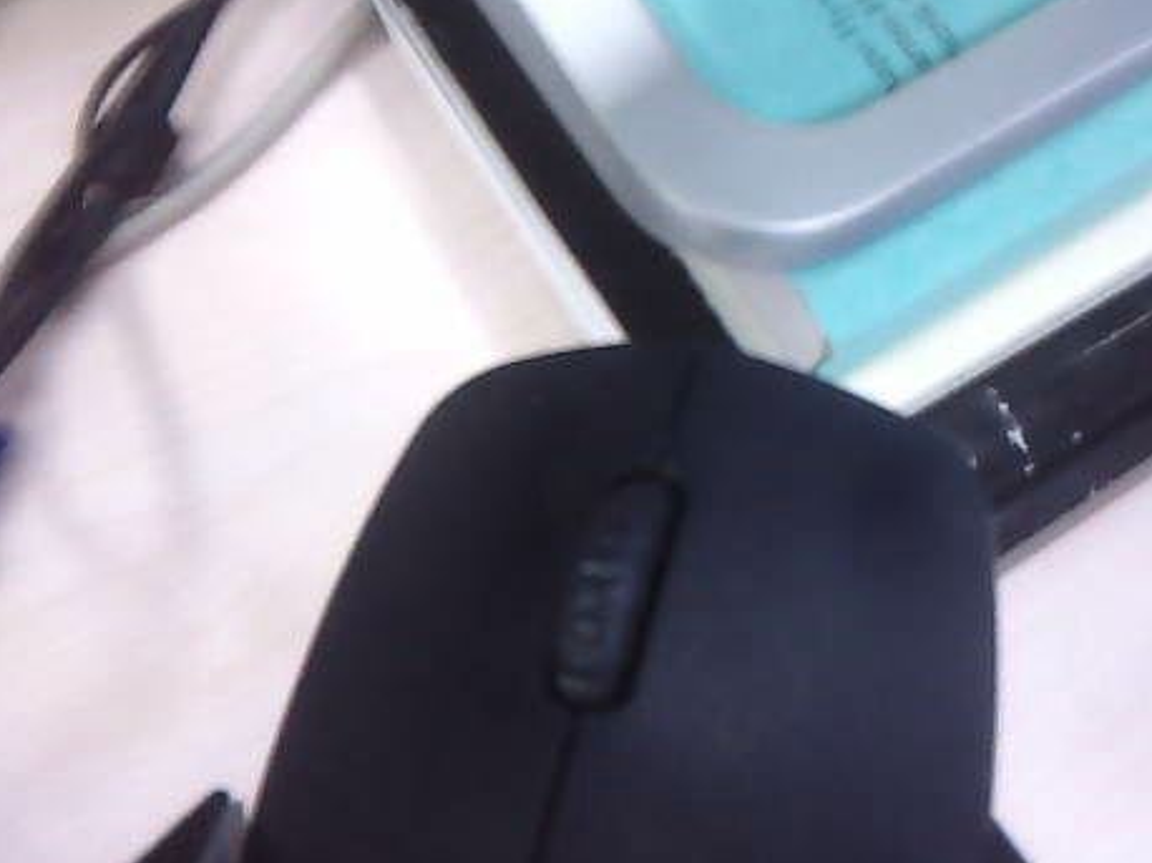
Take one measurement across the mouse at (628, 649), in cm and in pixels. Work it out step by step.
Physical size: about 6.0 cm
Opposite edges: (310, 649), (992, 649)
Size in the image = 992 - 310 = 682 px
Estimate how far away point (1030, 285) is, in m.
0.224
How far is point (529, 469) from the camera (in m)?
0.099
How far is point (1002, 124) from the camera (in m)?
0.199
